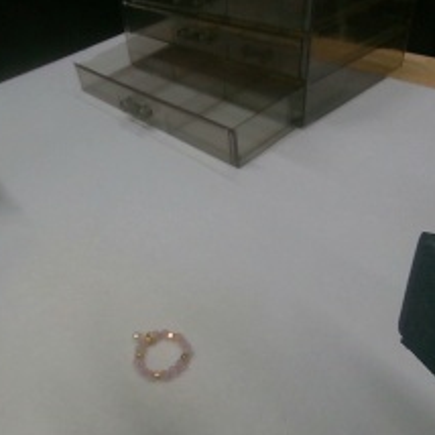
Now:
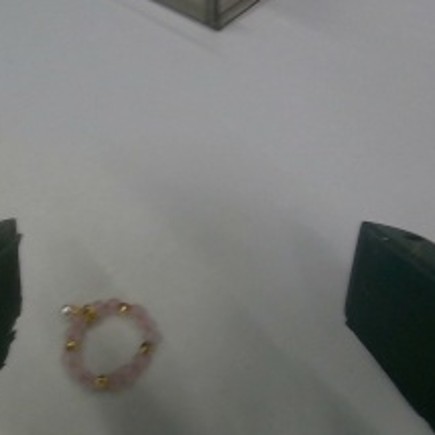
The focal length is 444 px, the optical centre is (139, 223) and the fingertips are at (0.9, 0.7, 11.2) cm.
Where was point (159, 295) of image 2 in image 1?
[193, 328]
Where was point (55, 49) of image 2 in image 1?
[129, 178]
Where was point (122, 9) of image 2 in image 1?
[174, 152]
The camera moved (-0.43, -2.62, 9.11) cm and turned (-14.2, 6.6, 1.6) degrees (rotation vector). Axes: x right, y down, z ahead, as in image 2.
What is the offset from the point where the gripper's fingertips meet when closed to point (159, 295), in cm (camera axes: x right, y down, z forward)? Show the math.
Match in image 1: (193, 328)
Lens distortion: small
With the camera's turn undone = (193, 328) rotated by (14.2, -6.6, -1.6) degrees = (142, 215)
Shift in y = 215 - 295 = -80 px
Pixels from centre = 215 - 223 = -8 px
Depth = (focal length * move down - pixels from centre * move ahead) / shift = (444 * (-2.62) - (-8) * 9.11) / (-80) = (-1163.28 - (-72.88)) / (-80) = -1090.4 / (-80) = 13.6 cm
Right of the camera = (x - centre x) * depth / focal length = (159 - 139) * 13.6 / 444 = 0.6 cm
Down from the camera = (y - centre y) * depth / focal length = (295 - 223) * 13.6 / 444 = 2.2 cm
From the fingertips = (right, down, depth) - fingertips = (0.6, 2.2, 13.6) - (0.9, 0.7, 11.2) = (-0.3, 1.5, 2.4) cm
Between the fingers? no
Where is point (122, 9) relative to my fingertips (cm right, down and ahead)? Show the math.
Match in image 1: (174, 152)
Lens distortion: small, but the shift is too small to rely on once the turn is undone
Estimated depth ~ 23.2 cm
Right of the camera = (x - centre x) * depth / focal length = (122 - 139) * 23.2 / 444 = -0.9 cm
Down from the camera = (y - centre y) * depth / focal length = (9 - 223) * 23.2 / 444 = -11.2 cm
From the fingertips = (right, down, depth) - fingertips = (-0.9, -11.2, 23.2) - (0.9, 0.7, 11.2) = (-1.8, -11.9, 12.0) cm
Between the fingers? no
